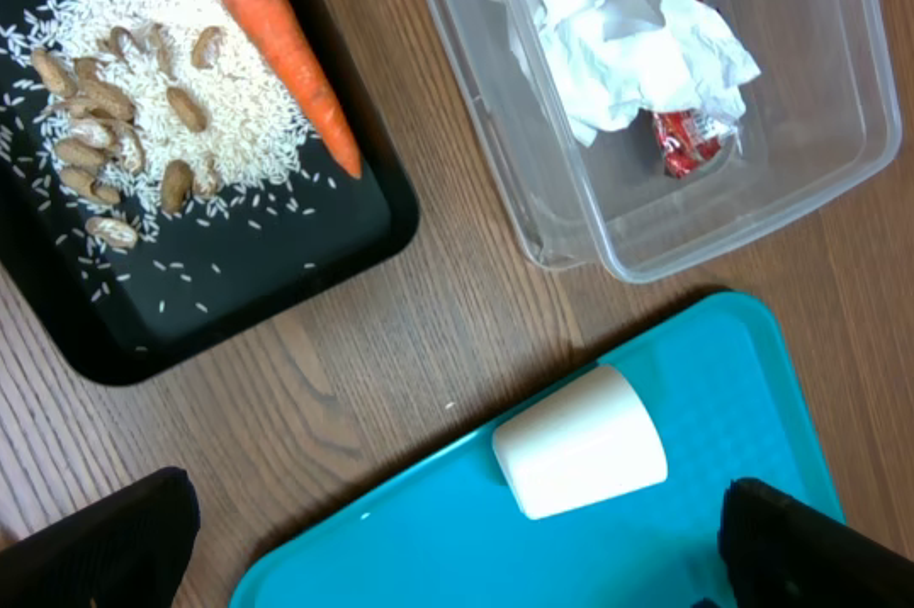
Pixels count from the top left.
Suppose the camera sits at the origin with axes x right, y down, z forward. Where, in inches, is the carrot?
[-3.5, -5.4, 10.8]
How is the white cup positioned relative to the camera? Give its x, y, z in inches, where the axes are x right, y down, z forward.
[2.7, 3.3, 12.6]
